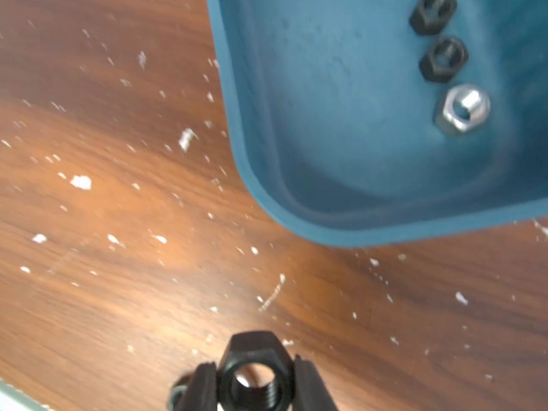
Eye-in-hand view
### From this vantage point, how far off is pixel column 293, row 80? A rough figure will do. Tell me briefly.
Pixel column 293, row 80 sits 21 cm from the camera.

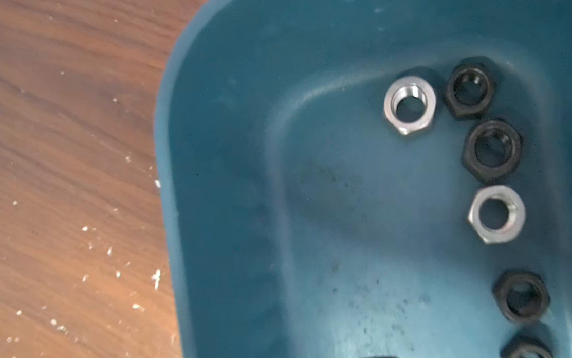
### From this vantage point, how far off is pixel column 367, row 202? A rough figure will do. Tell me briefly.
Pixel column 367, row 202 sits 17 cm from the camera.

